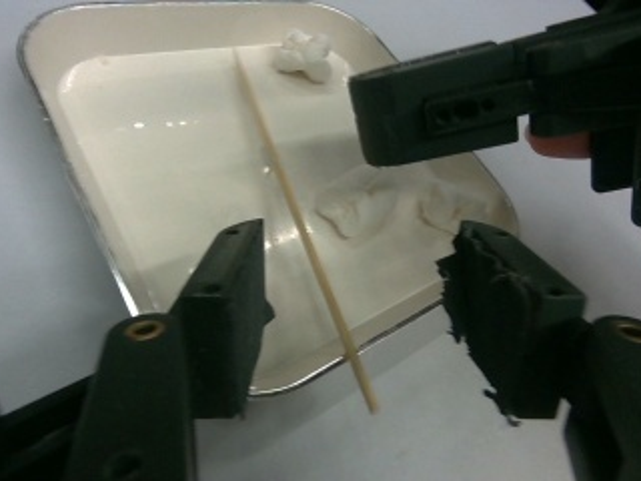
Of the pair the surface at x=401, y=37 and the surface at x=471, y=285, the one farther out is the surface at x=401, y=37.
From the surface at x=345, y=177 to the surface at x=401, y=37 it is 13.1 centimeters.
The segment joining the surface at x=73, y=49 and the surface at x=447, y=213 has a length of 15.5 centimeters.
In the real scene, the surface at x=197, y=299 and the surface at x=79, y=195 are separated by 7.0 centimeters, point to point.
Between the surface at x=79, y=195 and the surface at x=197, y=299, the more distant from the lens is the surface at x=79, y=195.
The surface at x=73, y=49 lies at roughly 15.4 centimeters from the camera.
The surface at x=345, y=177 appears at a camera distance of 17.6 centimeters.
